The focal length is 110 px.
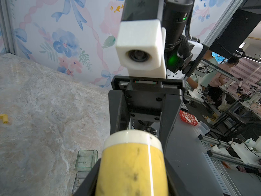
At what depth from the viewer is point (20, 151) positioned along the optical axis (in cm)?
31.7

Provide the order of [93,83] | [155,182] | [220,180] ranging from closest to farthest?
[155,182] < [220,180] < [93,83]

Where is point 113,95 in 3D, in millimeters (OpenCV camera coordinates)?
(-22, -3, 144)

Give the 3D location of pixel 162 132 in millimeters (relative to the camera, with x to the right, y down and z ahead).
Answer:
(35, 36, 119)

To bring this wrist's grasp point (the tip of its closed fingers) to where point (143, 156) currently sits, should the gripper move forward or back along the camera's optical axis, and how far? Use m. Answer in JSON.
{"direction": "back", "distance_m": 0.027}

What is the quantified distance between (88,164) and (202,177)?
0.521 m

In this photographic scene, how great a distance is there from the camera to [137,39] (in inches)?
2.93

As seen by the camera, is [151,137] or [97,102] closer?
[151,137]

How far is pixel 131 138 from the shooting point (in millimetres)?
74

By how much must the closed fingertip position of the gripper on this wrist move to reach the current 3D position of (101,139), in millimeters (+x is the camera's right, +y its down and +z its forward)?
(-122, 108, 352)

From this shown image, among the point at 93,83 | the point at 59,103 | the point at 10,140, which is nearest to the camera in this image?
the point at 10,140

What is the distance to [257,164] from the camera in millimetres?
709

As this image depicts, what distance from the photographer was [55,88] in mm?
550

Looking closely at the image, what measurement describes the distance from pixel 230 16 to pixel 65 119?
2.995 feet

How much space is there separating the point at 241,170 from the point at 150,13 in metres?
1.105

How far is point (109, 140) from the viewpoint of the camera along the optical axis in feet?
0.260

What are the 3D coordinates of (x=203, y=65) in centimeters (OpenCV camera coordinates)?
(57.6, -23.7, 86.0)

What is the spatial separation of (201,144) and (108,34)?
33.16 inches

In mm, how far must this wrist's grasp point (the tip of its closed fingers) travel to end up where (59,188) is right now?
328

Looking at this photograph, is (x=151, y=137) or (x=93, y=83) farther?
(x=93, y=83)

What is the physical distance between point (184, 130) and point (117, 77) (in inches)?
28.48

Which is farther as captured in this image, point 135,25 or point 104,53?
point 104,53

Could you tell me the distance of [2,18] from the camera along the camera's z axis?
1.803ft

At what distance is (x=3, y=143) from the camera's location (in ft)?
1.039

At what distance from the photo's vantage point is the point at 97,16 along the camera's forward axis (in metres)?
0.561

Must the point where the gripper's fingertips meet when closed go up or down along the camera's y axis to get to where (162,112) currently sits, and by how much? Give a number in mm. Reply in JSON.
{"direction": "up", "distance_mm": 36}
